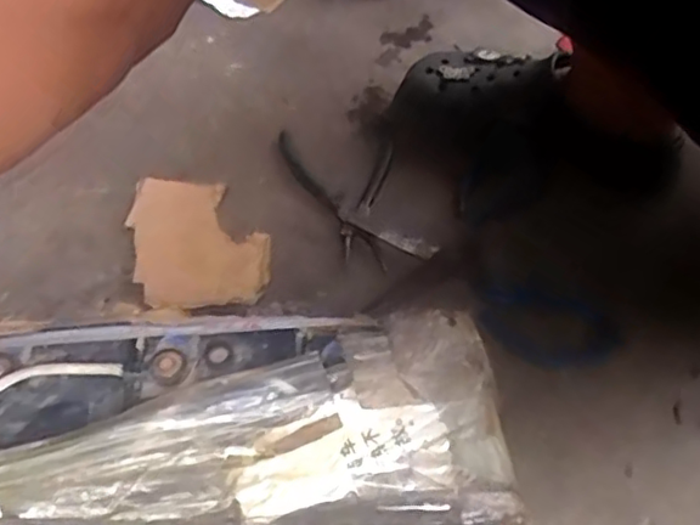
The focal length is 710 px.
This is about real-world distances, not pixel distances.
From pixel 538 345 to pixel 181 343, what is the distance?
29.2cm

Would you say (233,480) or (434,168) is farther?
(434,168)

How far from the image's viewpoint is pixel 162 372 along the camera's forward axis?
31.9 cm

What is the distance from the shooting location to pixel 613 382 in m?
0.510

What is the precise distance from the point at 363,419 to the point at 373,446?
0.039 ft

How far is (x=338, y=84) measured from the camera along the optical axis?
0.703 meters

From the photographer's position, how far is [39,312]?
1.789 feet

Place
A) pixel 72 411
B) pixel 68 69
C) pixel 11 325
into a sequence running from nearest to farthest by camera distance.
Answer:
pixel 68 69 → pixel 72 411 → pixel 11 325

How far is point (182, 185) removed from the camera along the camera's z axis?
592 millimetres

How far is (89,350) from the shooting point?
1.090 feet

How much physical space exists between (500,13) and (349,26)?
156 mm

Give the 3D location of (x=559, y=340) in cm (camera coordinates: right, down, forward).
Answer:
(15.4, 5.7, 52.1)

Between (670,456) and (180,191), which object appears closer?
(670,456)

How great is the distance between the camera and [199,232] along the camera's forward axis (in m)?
0.574

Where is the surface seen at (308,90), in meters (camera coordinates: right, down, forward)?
(-0.041, -0.168, 0.694)

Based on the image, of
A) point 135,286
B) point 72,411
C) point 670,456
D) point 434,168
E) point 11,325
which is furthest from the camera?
point 434,168

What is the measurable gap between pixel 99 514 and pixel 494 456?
158 millimetres

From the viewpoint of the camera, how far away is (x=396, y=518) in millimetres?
276

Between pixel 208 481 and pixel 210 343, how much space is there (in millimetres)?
71

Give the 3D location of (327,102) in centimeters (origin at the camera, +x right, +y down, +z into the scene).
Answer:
(-2.2, -15.4, 68.6)

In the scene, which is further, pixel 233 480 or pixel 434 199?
pixel 434 199

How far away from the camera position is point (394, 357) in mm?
302

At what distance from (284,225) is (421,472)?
1.086 ft
